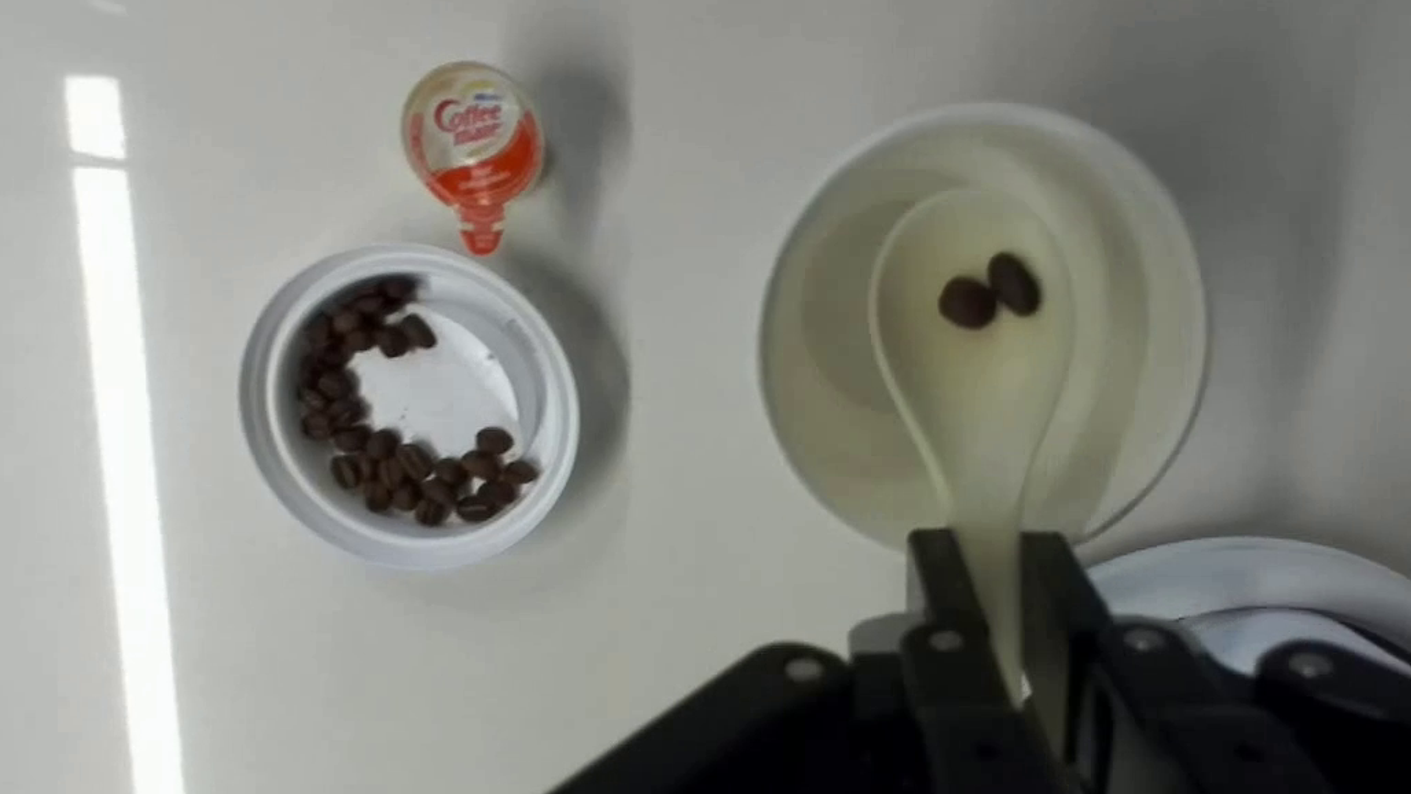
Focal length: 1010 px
If the shallow white lid were pushed to the left in the image, would it end up nearer the photo's centre?
a: yes
b: no
b
Looking at this photo directly, which side of the picture is the shallow white lid on, left or right?
a: left
b: right
a
